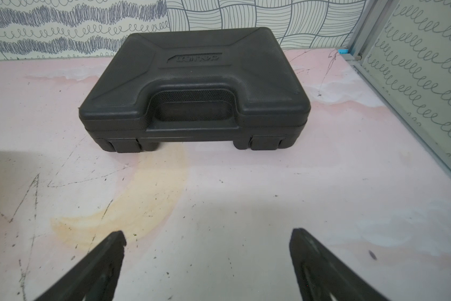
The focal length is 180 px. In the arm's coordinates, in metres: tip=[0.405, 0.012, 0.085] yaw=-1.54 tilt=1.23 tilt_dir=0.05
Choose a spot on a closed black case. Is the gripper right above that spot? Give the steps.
Closed black case: at (196, 90)
Spot straight below the gripper: (209, 268)
Gap right in the picture ~ -0.013 m
Gap up in the picture ~ 0.152 m
Picture right, in the arm's axes = (cos(yaw), sin(yaw)) = (cos(-1.54), sin(-1.54)) = (0.031, -1.000)
Picture up, in the arm's axes = (-sin(yaw), cos(yaw)) = (1.000, 0.031)
Move = gap right * picture right + gap up * picture up = -0.013 * (0.031, -1.000) + 0.152 * (1.000, 0.031) = (0.152, 0.018) m
Goal = tip + move = (0.405, 0.012) + (0.152, 0.018) = (0.557, 0.030) m
Distance to move = sqrt(0.152**2 + 0.018**2) = 0.153 m
Lined up (within 0.02 m)? 0.153 >= 0.02, so no
